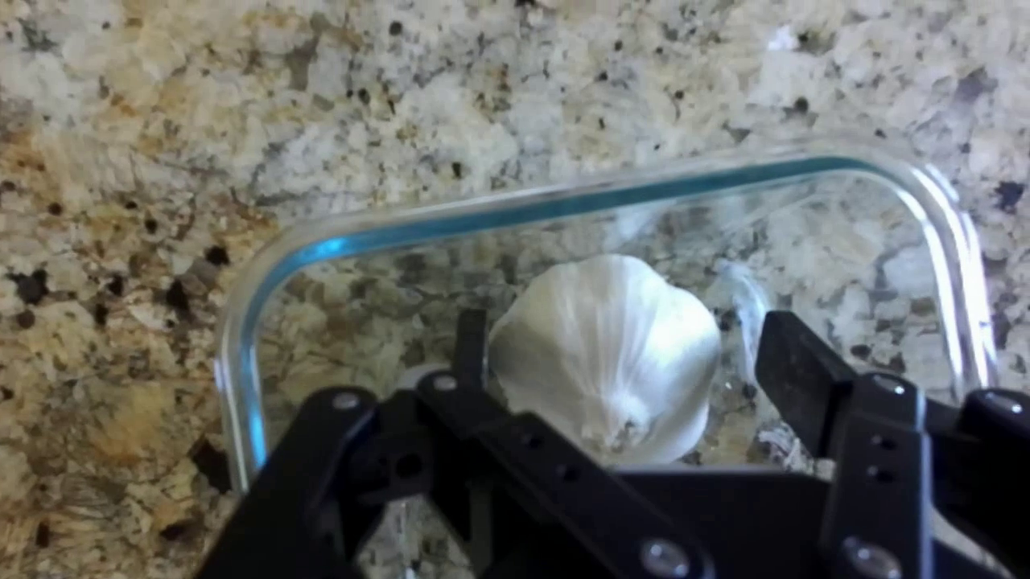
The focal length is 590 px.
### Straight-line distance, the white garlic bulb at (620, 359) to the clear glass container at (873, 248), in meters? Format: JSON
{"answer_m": 0.104}

